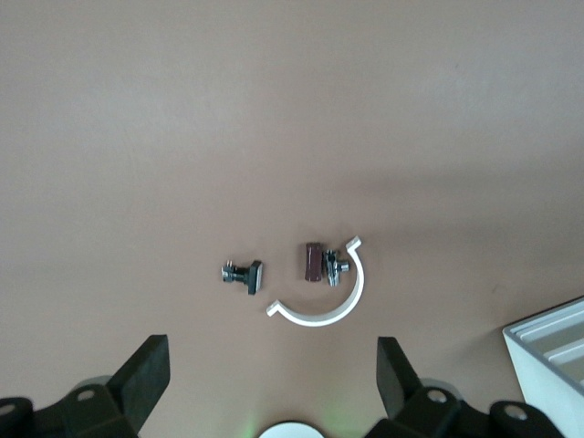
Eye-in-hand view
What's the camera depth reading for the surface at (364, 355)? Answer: 64.3 cm
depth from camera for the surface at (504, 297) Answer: 62.8 cm
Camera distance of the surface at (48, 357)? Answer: 61.9 cm
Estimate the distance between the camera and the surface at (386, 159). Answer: 56.3 cm
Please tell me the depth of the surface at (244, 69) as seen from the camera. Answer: 52.4 cm
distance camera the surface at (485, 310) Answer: 63.3 cm
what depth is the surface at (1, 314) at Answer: 59.8 cm
